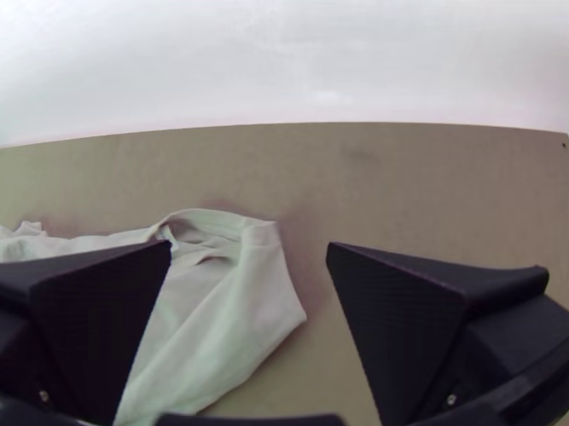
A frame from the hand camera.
(1) Out of the spot at (304, 66) and the spot at (22, 156), which is closer in?
[A] the spot at (304, 66)
[B] the spot at (22, 156)
Solution: [A] the spot at (304, 66)
(2) Under 100 millimetres from the camera, the spot at (68, 184)?
[A] Yes
[B] No
Solution: [B] No
(3) Estimate the camera's range to the spot at (241, 56).
[A] 249 millimetres
[B] 515 millimetres
Solution: [A] 249 millimetres
